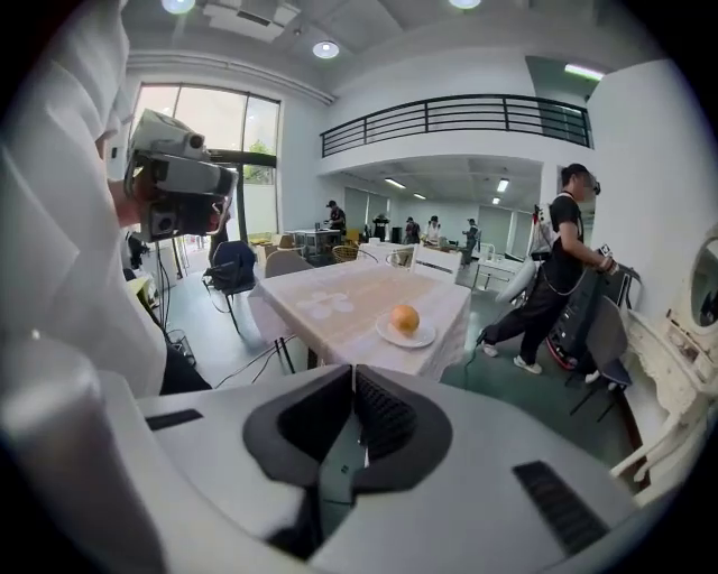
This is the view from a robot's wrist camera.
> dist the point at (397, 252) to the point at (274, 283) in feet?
approx. 6.0 ft
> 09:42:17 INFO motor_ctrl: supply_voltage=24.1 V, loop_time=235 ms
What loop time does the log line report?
235 ms
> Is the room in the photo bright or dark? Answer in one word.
Bright
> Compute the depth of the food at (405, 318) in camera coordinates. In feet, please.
approx. 1.2 ft
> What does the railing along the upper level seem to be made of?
Black-painted metal
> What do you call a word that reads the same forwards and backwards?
It is called a palindrome.
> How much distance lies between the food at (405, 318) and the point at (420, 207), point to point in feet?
approx. 21.6 ft
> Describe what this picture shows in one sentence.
A wide-angle view over a gripper's dark jaws shows a cloth-covered table with an orange fruit on a white plate, in a large room where several people are standing or working.
